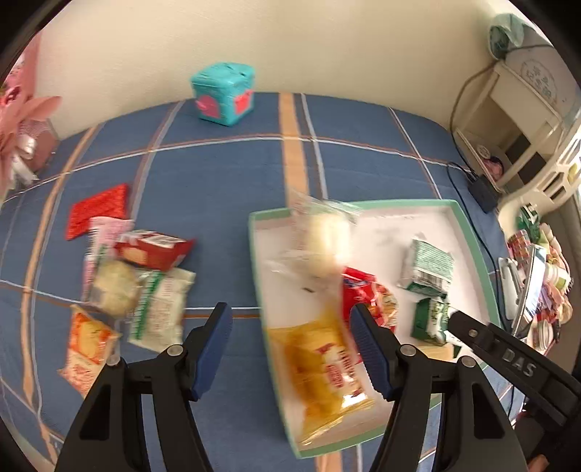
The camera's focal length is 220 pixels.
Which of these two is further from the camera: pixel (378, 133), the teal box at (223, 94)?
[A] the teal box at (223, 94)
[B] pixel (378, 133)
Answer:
B
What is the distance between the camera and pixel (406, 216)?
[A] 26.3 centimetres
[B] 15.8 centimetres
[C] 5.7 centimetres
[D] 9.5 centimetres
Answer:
A
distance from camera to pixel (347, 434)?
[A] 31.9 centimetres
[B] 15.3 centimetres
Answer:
B
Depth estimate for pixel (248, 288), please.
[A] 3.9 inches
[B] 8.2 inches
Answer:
B
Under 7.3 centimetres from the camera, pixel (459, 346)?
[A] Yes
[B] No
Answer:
B
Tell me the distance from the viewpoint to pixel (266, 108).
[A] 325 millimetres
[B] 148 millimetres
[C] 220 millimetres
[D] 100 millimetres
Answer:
A
